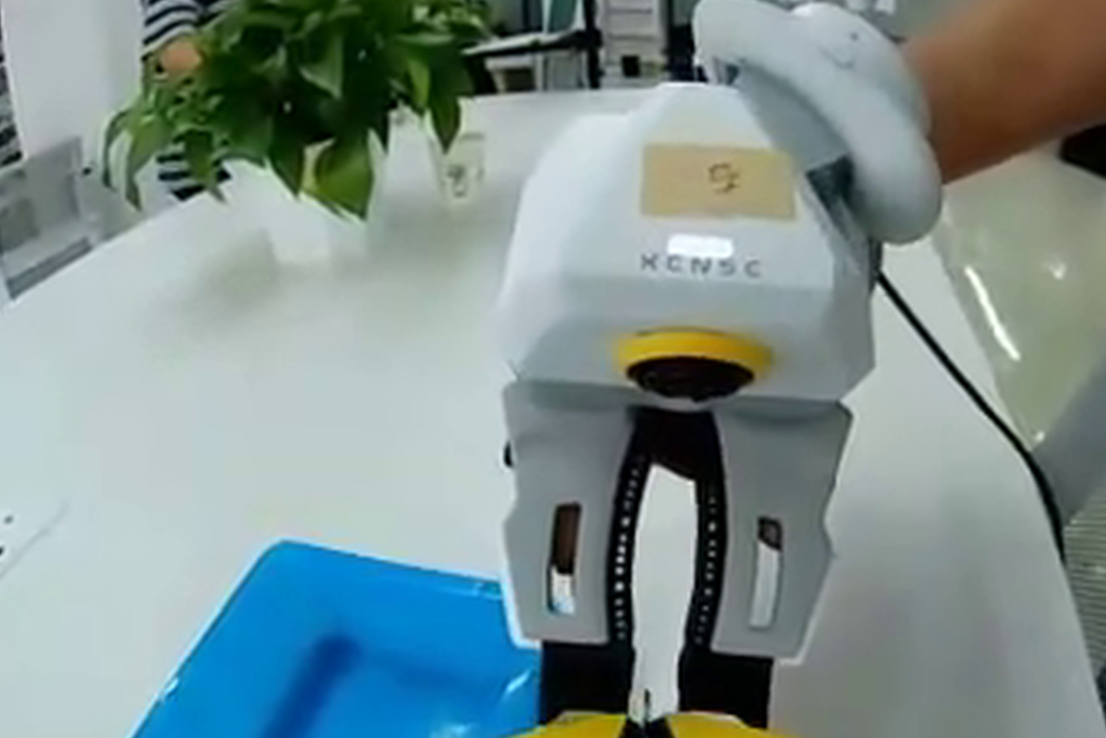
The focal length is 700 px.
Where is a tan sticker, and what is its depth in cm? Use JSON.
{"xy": [686, 182], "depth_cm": 10.9}
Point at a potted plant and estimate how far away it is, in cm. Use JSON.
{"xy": [343, 44], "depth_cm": 48.6}
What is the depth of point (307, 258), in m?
0.669
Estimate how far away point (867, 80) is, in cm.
10.9
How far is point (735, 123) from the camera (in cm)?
11.4
